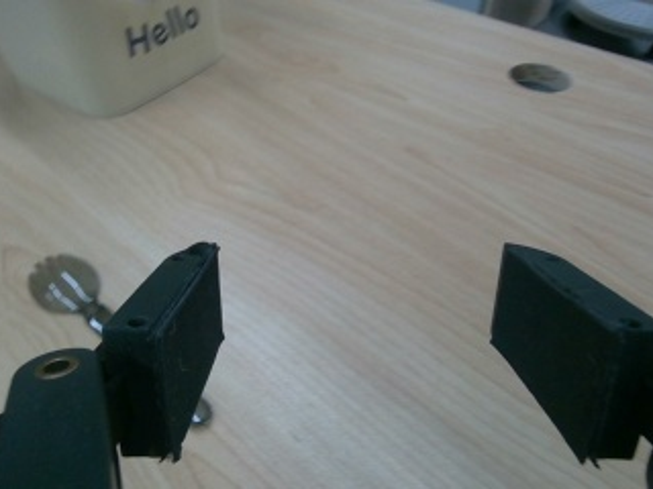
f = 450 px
At which pixel can you see a grommet, and how far away, in inches? Don't guess: give "can't see it" if it isn't shown.
(541, 78), 15.0 inches
how far the spot at (196, 56) from the spot at (313, 170)
Tell me briefly.
I get 6.7 inches.
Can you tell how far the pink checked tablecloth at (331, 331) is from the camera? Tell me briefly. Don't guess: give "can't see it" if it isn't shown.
can't see it
